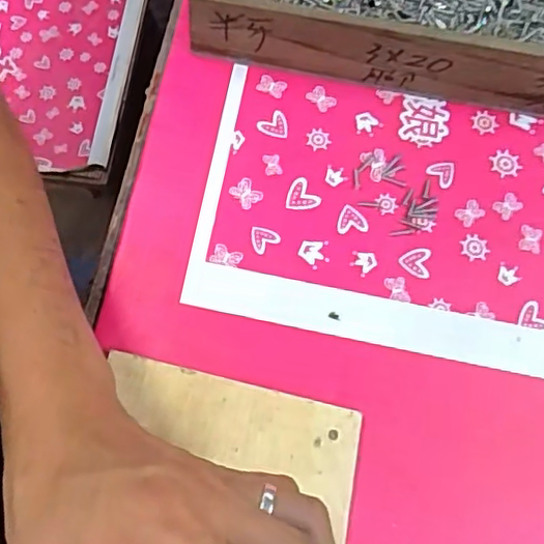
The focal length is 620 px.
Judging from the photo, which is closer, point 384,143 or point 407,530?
point 407,530

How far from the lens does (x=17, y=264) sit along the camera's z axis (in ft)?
0.901

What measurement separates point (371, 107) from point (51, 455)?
300mm

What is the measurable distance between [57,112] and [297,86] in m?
0.360

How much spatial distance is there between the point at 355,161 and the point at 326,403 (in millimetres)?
155

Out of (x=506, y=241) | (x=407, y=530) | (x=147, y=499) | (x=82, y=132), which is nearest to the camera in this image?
(x=147, y=499)

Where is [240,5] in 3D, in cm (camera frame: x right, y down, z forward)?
(-2.0, -16.0, 36.2)

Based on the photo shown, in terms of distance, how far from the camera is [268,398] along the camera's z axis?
0.358 metres

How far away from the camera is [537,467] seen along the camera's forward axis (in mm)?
373

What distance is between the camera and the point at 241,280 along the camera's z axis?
382 mm

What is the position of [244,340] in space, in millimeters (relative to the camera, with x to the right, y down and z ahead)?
(-18, 39, 370)

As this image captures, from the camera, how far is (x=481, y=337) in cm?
38.7

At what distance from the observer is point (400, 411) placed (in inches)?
14.55

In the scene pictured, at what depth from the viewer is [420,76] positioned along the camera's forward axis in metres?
0.405

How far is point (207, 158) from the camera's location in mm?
403

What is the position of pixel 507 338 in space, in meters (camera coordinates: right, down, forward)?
(0.134, 0.037, 0.389)

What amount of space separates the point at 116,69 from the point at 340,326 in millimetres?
466

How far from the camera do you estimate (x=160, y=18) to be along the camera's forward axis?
1022 mm

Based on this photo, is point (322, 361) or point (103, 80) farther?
point (103, 80)

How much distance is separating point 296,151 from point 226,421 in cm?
17.6

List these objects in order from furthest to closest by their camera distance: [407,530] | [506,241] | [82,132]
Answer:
[82,132], [506,241], [407,530]

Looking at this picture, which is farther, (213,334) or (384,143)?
(384,143)

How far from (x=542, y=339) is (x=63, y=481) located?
28.5 centimetres
